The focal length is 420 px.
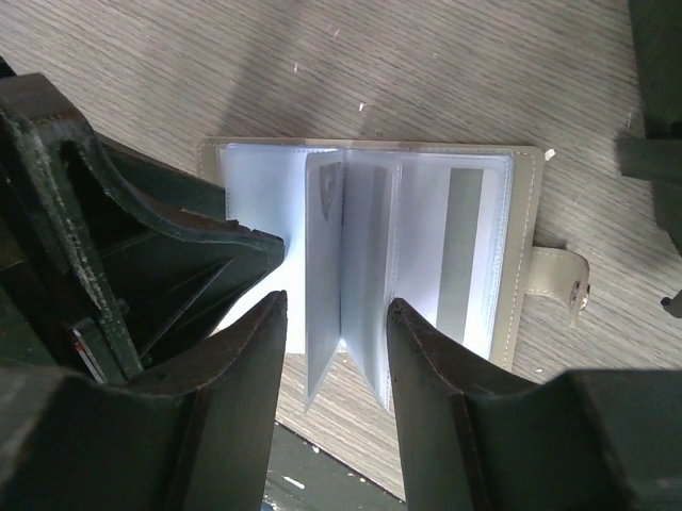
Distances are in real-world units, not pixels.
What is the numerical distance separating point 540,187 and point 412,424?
12.1 cm

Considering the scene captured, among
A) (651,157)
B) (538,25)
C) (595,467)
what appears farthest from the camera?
(538,25)

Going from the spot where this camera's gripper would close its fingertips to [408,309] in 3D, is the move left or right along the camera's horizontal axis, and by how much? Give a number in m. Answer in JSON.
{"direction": "right", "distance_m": 0.023}

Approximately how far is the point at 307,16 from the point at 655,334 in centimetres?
20.0

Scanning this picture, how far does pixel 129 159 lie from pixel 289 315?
100mm

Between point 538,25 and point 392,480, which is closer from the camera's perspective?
point 538,25

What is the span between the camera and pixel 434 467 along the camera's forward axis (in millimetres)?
74

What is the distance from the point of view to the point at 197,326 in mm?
157

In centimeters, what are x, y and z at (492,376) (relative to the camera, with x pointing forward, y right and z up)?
(7.8, 2.8, -2.3)

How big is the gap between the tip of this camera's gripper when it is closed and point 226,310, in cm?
4.6

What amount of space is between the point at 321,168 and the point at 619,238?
12.5 centimetres

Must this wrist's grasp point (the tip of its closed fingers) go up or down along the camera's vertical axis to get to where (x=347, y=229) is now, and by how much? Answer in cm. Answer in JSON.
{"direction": "up", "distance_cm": 2.7}

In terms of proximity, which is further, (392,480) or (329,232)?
(392,480)

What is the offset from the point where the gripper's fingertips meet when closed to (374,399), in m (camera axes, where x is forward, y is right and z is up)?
(0.068, 0.019, -0.058)

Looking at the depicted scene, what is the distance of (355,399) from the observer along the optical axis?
22.1 centimetres

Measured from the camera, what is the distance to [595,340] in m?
0.180

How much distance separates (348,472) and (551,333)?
0.135 metres

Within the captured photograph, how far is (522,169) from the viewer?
0.169 m

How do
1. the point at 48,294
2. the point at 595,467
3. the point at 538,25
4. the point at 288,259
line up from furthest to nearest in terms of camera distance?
1. the point at 288,259
2. the point at 538,25
3. the point at 48,294
4. the point at 595,467

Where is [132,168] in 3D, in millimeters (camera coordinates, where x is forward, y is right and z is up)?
(150, -76, 31)

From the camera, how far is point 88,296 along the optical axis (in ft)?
0.335

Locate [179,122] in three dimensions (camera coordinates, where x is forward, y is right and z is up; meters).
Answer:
(0.206, -0.081, 0.066)

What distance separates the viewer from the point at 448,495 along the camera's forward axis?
0.073 m

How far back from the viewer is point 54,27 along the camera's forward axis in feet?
0.693

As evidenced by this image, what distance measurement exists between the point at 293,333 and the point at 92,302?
118 mm

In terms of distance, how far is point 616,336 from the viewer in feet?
0.581

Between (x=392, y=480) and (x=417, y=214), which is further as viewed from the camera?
(x=392, y=480)
